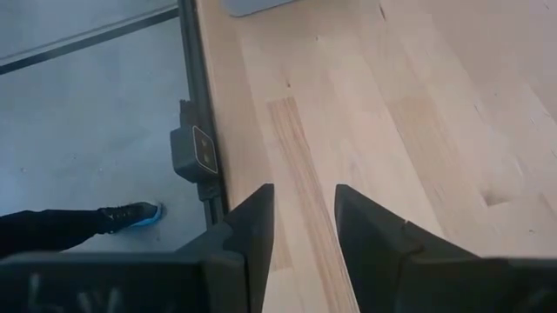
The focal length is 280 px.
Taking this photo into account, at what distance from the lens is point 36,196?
52.58 inches

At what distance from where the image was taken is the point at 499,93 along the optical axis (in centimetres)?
29.3

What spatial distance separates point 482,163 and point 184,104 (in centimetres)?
30.4

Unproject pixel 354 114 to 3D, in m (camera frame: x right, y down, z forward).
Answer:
(0.084, -0.046, 0.311)

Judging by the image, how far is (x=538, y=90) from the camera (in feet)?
0.942

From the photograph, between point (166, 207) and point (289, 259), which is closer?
point (289, 259)

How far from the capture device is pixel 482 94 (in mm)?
295

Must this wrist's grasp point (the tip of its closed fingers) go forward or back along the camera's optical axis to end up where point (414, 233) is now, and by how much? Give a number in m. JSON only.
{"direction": "back", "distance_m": 0.039}

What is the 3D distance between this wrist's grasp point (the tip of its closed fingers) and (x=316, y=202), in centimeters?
18.0

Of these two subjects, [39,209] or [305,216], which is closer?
[305,216]

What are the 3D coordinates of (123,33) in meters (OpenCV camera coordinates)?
(-0.896, -0.712, 1.638)

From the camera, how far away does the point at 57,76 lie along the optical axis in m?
1.598

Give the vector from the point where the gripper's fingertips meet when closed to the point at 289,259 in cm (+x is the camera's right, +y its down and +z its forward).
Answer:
(0.0, 7.9, 16.0)

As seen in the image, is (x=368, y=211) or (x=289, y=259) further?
(x=289, y=259)

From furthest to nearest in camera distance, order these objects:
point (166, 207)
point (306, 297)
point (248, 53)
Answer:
point (166, 207) > point (248, 53) > point (306, 297)

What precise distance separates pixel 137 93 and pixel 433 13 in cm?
145.3

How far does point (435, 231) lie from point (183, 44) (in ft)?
1.228

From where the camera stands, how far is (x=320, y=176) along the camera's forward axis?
293mm

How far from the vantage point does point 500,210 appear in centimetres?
25.4

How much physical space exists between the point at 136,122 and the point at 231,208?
4.256 ft

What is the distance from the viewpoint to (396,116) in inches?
11.91

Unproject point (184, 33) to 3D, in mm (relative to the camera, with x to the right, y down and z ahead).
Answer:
(-129, -170, 393)

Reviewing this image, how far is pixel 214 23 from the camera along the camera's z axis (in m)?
0.396

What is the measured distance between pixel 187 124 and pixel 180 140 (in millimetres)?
28

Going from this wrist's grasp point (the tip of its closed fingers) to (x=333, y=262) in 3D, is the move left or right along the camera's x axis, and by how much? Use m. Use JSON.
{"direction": "right", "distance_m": 0.041}

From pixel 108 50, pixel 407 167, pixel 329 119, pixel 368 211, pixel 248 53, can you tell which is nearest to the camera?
pixel 368 211

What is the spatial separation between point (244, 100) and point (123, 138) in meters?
1.254
